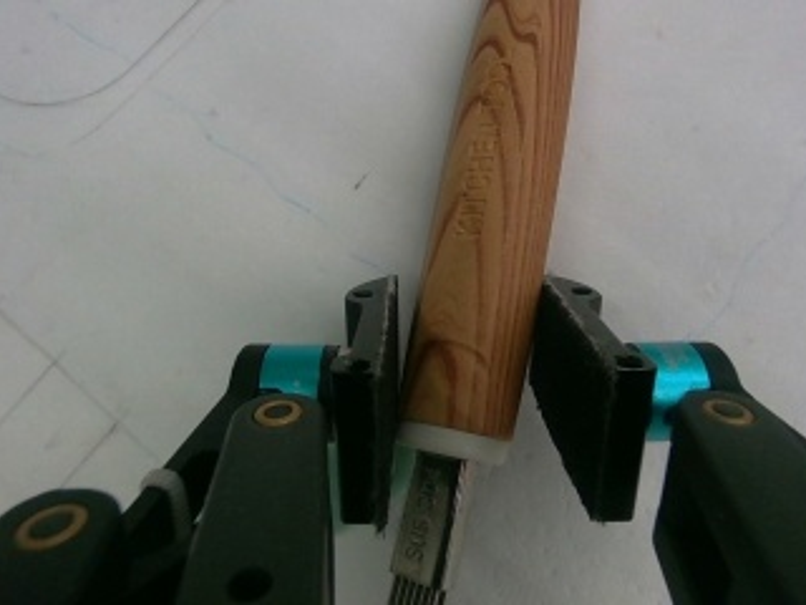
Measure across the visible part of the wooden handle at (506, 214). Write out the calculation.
Actual size ≈ 2.1 cm
Edge pixels: (435, 202), (549, 222)
Size in pixels = √((549 - 435)² + (222 - 202)²) = 116 px
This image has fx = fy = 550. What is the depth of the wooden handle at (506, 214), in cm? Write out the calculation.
Depth = focal length × actual size / size in pixels = 550 × 2.1 / 116 = 10.0 cm
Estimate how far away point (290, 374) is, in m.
0.079
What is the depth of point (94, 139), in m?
0.124
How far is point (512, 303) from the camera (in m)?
0.092
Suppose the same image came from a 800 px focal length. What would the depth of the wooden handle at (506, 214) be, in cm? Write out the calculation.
Depth = focal length × actual size / size in pixels = 800 × 2.1 / 116 = 14.5 cm
